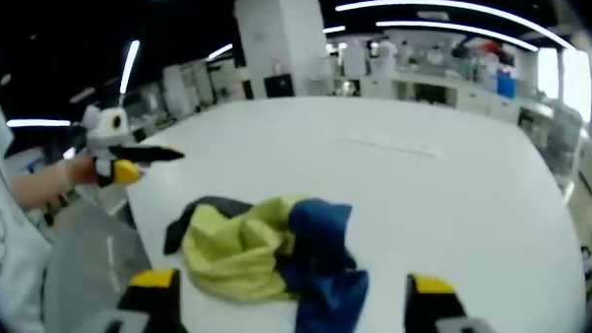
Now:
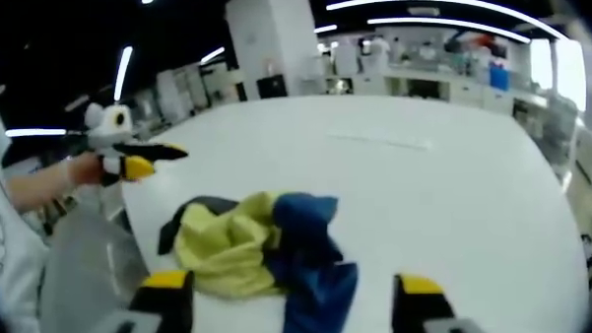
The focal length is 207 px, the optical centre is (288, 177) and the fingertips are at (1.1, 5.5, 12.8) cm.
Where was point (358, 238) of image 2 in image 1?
[370, 243]
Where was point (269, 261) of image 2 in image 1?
[281, 267]
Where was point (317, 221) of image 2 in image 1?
[332, 228]
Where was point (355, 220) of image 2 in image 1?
[366, 225]
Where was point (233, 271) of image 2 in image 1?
[244, 275]
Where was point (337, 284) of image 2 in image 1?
[348, 291]
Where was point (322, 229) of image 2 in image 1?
[338, 236]
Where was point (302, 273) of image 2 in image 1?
[316, 279]
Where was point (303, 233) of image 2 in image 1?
[318, 239]
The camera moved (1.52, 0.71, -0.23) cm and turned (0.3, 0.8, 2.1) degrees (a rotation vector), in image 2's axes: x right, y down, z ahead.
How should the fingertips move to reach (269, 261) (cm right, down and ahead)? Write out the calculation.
In image 1: (281, 267)
Lens distortion: too large to triangulate
Estimated depth ≈ 23.4 cm
Right of the camera ≈ -2.3 cm
Down from the camera ≈ 10.1 cm
From the fingertips = (right, down, depth) - fingertips = (-2.3, 10.1, 23.4) - (1.1, 5.5, 12.8) = (-3.4, 4.6, 10.6) cm
If I closed now, would that point be between the fingertips? no
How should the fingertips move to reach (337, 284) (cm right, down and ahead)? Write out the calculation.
In image 1: (348, 291)
Lens distortion: too large to triangulate
Estimated depth ≈ 19.5 cm
Right of the camera ≈ 5.2 cm
Down from the camera ≈ 11.4 cm
From the fingertips = (right, down, depth) - fingertips = (5.2, 11.4, 19.5) - (1.1, 5.5, 12.8) = (4.1, 5.9, 6.7) cm
If I closed now, would that point be between the fingertips? no
